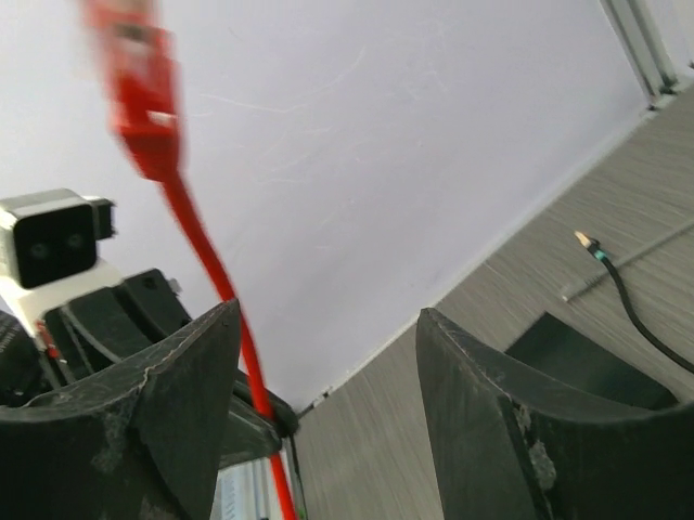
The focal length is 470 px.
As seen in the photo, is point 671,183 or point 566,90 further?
point 566,90

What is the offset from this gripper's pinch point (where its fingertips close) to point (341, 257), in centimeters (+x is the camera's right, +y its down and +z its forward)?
(-0.1, -2.1, 52.7)

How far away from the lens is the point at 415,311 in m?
0.742

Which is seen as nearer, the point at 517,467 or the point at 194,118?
the point at 517,467

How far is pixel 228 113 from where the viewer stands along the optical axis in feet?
1.834

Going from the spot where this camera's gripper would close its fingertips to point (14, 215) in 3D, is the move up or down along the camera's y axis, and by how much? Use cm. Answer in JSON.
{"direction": "up", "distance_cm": 3.8}

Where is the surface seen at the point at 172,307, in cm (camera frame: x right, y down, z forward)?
(-9.1, 2.5, 24.3)

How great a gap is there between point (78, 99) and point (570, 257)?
1.912 feet

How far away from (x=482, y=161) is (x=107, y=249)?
1.688 ft

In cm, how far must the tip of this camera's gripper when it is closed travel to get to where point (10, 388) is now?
21.9

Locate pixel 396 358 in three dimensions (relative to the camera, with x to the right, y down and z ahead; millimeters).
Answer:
(66, 132, 632)

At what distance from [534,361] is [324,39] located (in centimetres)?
42.2

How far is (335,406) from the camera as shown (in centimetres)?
65.1

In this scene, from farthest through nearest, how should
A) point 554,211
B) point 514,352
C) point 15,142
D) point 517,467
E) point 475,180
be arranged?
point 475,180
point 554,211
point 15,142
point 514,352
point 517,467

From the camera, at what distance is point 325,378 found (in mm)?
760

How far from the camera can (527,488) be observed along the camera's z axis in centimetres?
6.4

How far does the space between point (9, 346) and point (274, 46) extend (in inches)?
16.57

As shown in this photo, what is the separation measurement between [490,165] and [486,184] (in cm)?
2.8

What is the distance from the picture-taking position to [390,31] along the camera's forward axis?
56.1cm

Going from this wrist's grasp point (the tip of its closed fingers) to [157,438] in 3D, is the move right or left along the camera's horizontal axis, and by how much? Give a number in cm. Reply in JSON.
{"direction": "left", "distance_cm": 2.5}

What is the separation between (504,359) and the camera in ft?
0.326

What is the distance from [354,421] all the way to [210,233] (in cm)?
31.1

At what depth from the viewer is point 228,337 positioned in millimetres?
132

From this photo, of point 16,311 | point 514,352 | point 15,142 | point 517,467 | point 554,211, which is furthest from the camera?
point 554,211

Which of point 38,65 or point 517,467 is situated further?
point 38,65

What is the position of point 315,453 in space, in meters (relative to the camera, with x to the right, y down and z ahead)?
(-0.043, 0.256, 0.617)

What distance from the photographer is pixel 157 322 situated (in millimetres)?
229
